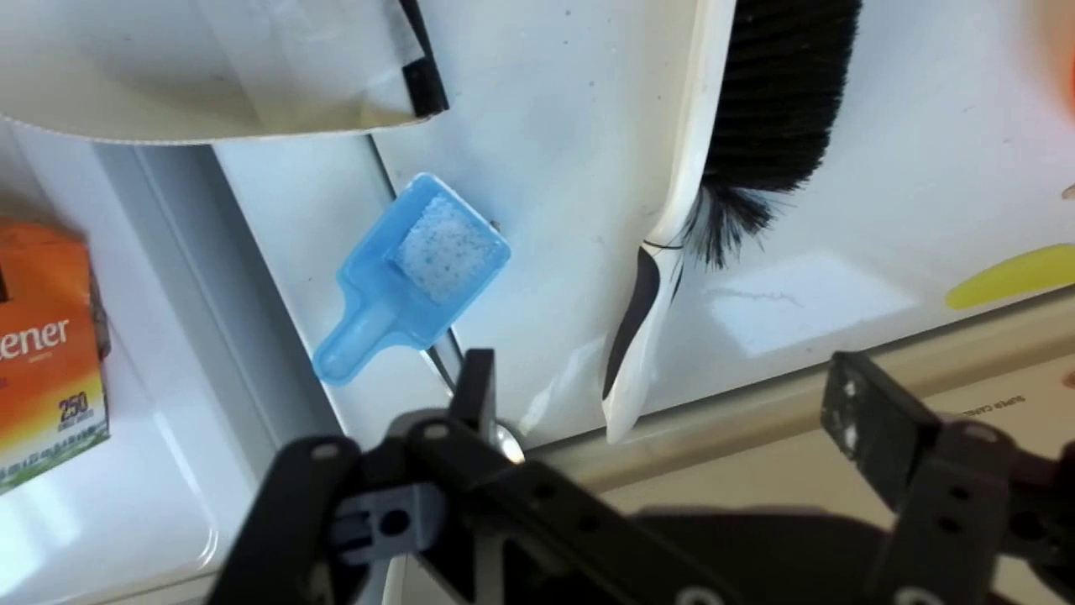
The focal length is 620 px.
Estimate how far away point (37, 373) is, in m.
0.326
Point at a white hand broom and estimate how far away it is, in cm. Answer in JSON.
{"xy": [687, 171], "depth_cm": 31.5}
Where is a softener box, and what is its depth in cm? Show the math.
Position in the image: (49, 361)
Opposite edges: (55, 225), (55, 466)
Span in pixels = 466 − 225 = 241 px
Physical span ≈ 13.3 cm
Distance = focal length × physical span ÷ span in pixels = 620 × 13.3 ÷ 241 = 34.2 cm
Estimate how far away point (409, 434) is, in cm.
11.4
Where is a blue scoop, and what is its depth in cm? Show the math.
Position in the image: (377, 294)
Opposite edges: (351, 253), (442, 335)
Span in pixels = √((442 − 351)² + (335 − 253)²) = 122 px
Physical span ≈ 6.2 cm
Distance = focal length × physical span ÷ span in pixels = 620 × 6.2 ÷ 122 = 31.5 cm
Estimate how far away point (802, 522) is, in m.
0.095
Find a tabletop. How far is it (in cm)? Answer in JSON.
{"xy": [554, 194], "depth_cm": 34.1}
